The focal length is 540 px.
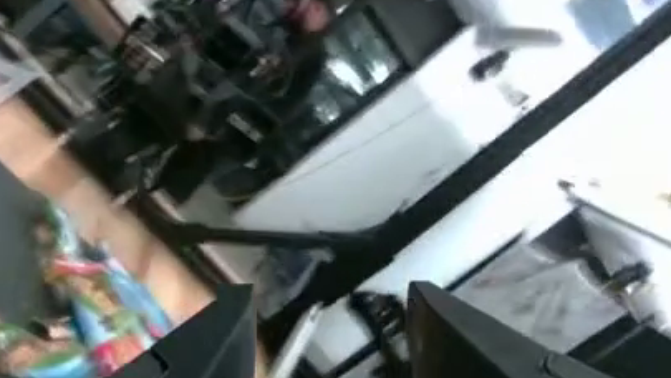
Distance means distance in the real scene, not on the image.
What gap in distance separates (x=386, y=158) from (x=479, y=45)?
1.183 meters

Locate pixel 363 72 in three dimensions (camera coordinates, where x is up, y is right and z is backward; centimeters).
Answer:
(95.5, 21.8, -450.4)

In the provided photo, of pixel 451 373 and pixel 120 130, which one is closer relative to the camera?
pixel 451 373

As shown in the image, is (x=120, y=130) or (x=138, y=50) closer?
(x=138, y=50)

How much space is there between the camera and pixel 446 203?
0.812 metres

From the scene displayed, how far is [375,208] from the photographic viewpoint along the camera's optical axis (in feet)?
15.292

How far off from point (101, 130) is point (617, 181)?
13.886ft

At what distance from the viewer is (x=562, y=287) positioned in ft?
9.006

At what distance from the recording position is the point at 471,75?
15.140 ft

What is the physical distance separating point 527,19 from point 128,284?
446.5 centimetres

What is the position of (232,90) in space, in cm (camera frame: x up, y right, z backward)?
(11.2, -11.8, -61.1)

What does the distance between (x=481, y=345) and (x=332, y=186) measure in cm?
446.0

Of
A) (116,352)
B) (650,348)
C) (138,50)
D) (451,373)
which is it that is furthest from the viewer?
(650,348)

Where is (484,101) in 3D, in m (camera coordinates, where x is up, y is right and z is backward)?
(0.724, 1.236, -4.672)

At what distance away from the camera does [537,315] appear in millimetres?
2686

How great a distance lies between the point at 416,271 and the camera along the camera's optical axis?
3.631 metres

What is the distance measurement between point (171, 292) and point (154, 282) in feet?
0.108

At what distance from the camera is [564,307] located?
2639 millimetres

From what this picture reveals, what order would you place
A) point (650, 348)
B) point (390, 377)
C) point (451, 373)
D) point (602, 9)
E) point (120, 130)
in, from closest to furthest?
point (451, 373) < point (120, 130) < point (390, 377) < point (650, 348) < point (602, 9)

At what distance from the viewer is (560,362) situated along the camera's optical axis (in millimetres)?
73

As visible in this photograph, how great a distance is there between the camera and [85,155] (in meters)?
0.683

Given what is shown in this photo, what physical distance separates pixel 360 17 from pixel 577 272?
8.676ft
